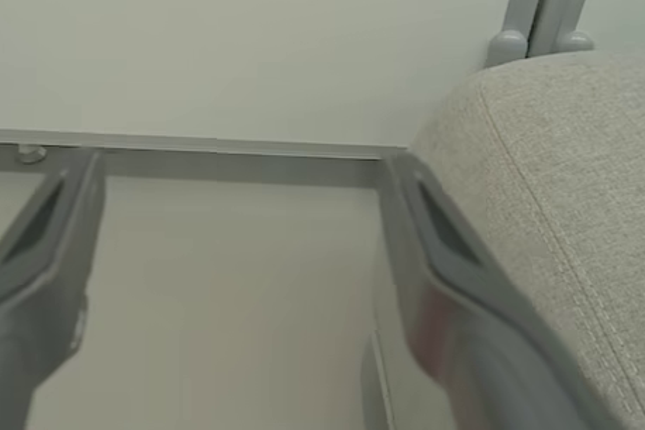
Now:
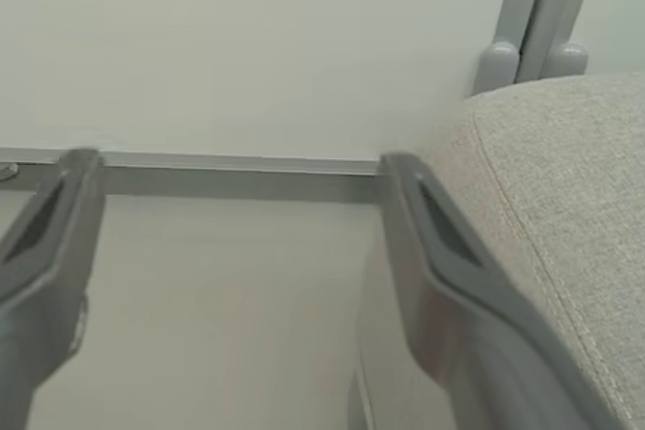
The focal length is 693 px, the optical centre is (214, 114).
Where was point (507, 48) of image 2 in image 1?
[515, 36]
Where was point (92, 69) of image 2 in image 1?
[118, 54]
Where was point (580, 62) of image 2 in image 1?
[586, 48]
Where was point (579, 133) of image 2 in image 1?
[577, 98]
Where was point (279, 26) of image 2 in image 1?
[297, 13]
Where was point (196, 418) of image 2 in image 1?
[216, 380]
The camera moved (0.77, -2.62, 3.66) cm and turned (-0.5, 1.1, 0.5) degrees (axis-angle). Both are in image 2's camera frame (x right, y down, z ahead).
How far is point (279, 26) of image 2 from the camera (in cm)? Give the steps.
Same point in image 1: (297, 13)
Lens distortion: small
With the camera's turn undone = (297, 13) rotated by (0.5, -1.1, -0.5) degrees = (283, 6)
Shift in y = 6 - 26 = -20 px
Pixels from centre = 6 - 114 = -108 px
Depth = (focal length * move down - pixels from centre * move ahead) / shift = (693 * (-2.62) - (-108) * 3.66) / (-20) = (-1815.66 - (-395.28)) / (-20) = -1420.38 / (-20) = 71.0 cm
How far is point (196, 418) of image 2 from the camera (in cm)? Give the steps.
Same point in image 1: (216, 380)
Lens distortion: small
With the camera's turn undone = (216, 380) rotated by (0.5, -1.1, -0.5) degrees = (205, 373)
Shift in y = 373 - 418 = -45 px
Pixels from centre = 373 - 114 = 259 px
Depth = (focal length * move down - pixels from centre * move ahead) / shift = (693 * (-2.62) - 259 * 3.66) / (-45) = (-1815.66 - 947.94) / (-45) = -2763.6 / (-45) = 61.4 cm
